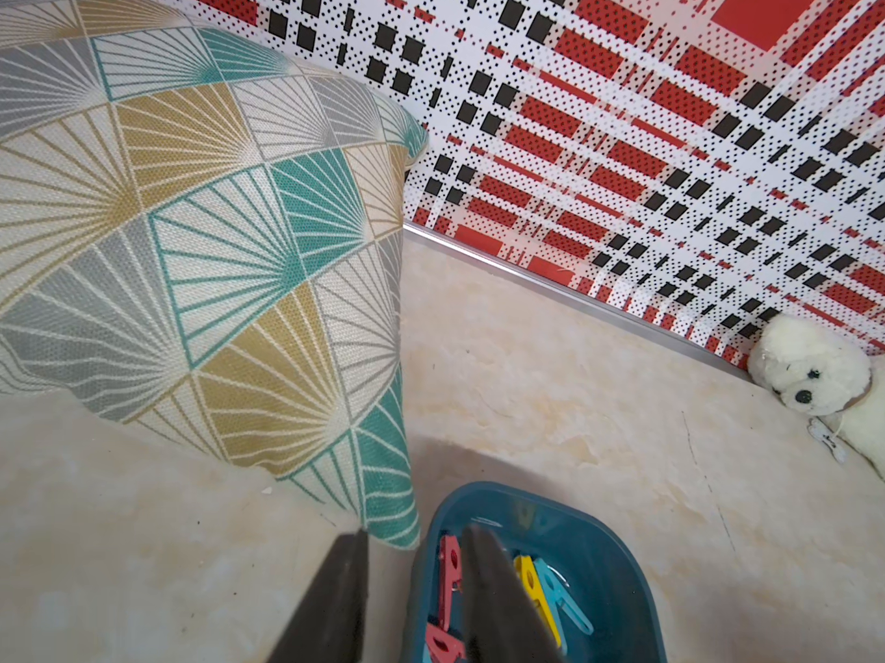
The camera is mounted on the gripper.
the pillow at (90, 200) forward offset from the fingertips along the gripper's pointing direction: 0.141 m.
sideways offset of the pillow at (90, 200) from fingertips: Left by 0.150 m.
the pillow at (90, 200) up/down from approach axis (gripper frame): Up by 0.037 m.
